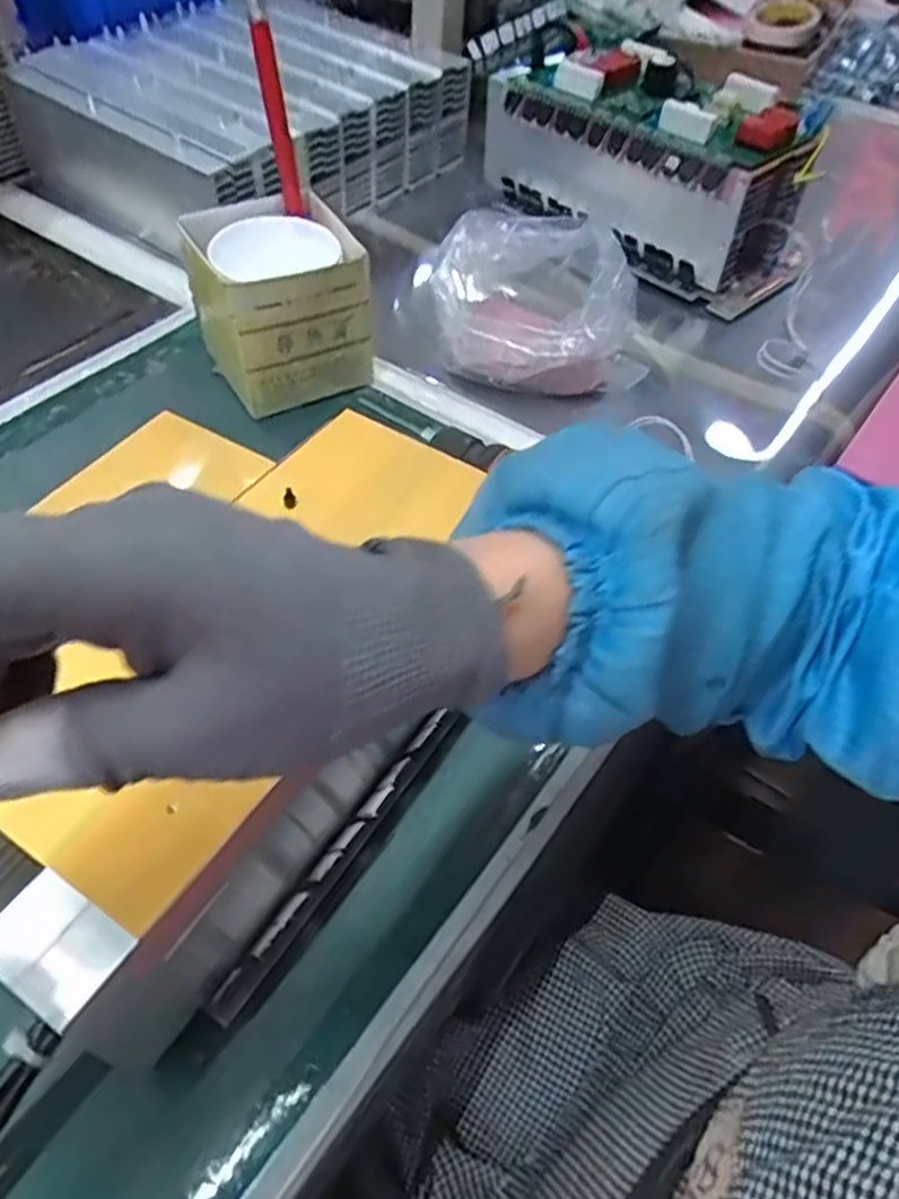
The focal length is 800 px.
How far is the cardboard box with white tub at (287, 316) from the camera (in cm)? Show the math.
Edges: (257, 199), (305, 405)
Real size ≈ 16.3 cm
Apparent size = sqrt((305 - 257)^2 + (405 - 199)^2) = 212 px
Depth = focal length * real size / apparent size = 800 * 16.3 / 212 = 61.5 cm
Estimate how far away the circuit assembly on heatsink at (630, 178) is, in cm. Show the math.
Edges: (484, 143), (792, 229)
Real size ≈ 29.8 cm
Apparent size = sqrt((792 - 484)^2 + (229 - 143)^2) = 320 px
Depth = focal length * real size / apparent size = 800 * 29.8 / 320 = 74.5 cm
